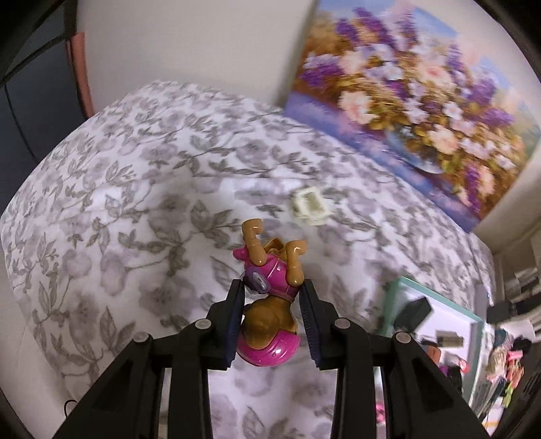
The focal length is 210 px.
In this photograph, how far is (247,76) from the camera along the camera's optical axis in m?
0.438

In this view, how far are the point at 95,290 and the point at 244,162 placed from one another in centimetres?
30.4

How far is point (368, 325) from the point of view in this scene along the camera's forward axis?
233 mm

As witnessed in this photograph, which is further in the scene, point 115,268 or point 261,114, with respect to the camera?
point 261,114

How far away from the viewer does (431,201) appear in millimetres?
392

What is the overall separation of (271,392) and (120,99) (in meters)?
0.792

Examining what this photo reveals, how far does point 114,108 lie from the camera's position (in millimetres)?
389

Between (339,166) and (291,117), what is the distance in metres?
0.179

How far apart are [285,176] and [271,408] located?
333 mm

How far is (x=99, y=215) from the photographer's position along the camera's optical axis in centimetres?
23.9

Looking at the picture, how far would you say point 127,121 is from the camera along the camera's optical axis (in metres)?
0.362

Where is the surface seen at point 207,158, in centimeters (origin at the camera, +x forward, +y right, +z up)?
(32.7, -10.6, 12.5)

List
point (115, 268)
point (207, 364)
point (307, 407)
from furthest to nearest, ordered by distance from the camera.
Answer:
point (115, 268) → point (307, 407) → point (207, 364)

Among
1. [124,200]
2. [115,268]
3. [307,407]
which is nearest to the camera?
[307,407]

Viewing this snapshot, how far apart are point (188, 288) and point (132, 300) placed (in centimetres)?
7.5

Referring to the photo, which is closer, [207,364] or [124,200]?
[207,364]

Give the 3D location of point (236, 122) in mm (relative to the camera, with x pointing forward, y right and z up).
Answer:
(394, -71, 235)

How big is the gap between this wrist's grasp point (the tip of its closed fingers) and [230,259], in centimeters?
12.9

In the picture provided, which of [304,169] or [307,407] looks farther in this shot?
[304,169]

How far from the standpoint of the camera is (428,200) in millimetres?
391

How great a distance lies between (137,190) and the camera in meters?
0.270

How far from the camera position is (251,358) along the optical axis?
9.2cm

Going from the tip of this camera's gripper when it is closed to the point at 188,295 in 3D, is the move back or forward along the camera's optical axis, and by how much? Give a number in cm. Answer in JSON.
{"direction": "forward", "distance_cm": 8.8}

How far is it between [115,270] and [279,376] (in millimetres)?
238

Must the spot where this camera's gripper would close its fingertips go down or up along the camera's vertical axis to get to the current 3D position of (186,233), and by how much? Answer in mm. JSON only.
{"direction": "up", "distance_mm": 33}

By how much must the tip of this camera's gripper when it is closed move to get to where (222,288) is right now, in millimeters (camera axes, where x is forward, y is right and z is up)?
(101, -55, -31)

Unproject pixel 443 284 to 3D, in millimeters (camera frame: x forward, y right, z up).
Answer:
(284, 333, -100)
